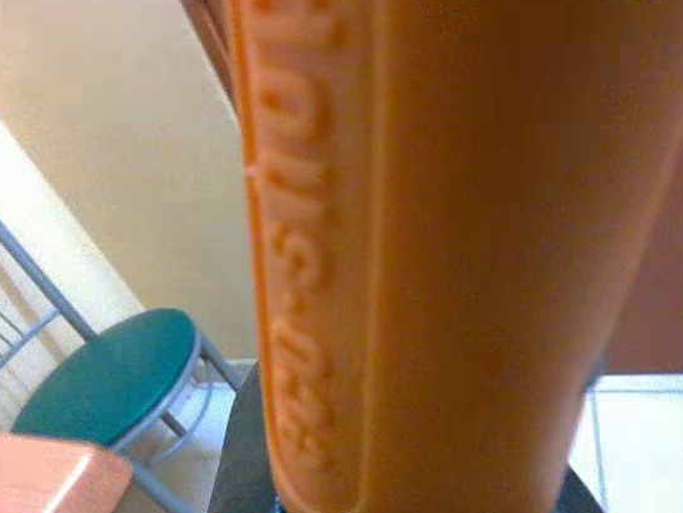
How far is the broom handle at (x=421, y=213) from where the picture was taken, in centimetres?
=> ~5.1 cm
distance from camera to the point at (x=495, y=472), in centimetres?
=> ~6.1 cm
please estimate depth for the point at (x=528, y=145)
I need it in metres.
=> ~0.047 m
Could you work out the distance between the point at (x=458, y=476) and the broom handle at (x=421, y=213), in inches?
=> ~1.3 in
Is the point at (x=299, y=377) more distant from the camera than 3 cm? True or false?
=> True
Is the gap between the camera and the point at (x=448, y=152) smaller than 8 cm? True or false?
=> True
